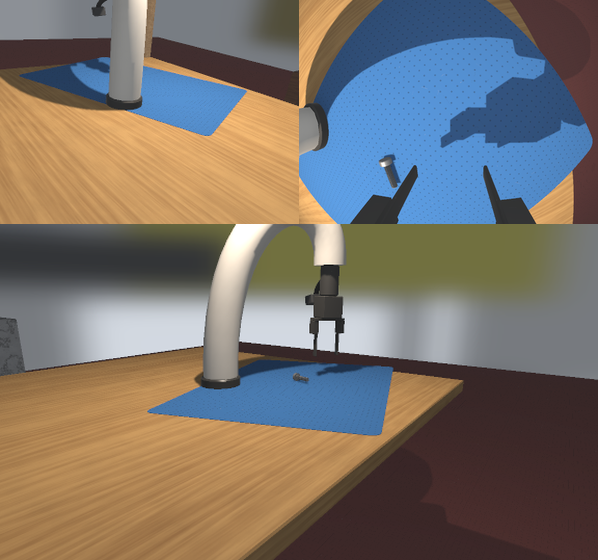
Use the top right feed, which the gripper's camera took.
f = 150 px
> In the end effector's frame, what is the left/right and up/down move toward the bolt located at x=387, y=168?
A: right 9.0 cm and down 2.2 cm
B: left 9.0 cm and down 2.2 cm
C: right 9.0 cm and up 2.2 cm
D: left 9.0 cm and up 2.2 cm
B
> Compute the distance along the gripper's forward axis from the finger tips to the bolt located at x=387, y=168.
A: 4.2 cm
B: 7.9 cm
A
